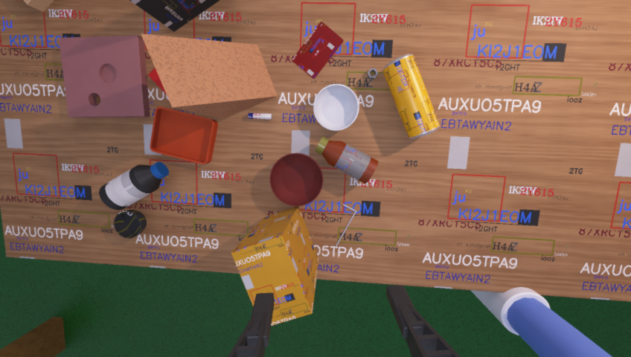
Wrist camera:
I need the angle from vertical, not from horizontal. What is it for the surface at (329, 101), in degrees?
89
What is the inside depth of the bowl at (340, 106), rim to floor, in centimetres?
1.9
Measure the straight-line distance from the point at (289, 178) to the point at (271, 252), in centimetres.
18.6
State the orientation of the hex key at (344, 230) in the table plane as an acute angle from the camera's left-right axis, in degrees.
62
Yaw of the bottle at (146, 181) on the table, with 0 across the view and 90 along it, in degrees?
28
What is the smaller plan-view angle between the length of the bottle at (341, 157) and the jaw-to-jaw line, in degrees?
30
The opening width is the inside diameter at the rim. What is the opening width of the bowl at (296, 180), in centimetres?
9.5
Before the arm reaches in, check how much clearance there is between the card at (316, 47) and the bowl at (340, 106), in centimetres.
3.4
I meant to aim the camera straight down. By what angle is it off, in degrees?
8
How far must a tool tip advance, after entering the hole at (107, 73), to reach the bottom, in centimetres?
0.7
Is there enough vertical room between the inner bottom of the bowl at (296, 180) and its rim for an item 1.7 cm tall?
yes
